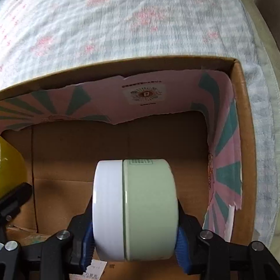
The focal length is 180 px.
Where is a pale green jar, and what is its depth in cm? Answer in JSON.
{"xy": [146, 207], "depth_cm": 8.7}
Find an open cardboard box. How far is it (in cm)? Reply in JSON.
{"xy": [245, 143], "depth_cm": 7.9}
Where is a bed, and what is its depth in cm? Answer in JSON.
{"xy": [103, 14], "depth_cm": 19.9}
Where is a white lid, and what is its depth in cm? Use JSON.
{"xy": [108, 208], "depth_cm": 8.6}
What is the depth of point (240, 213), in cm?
8.1
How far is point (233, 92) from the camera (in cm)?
8.5
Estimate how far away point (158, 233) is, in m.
0.084
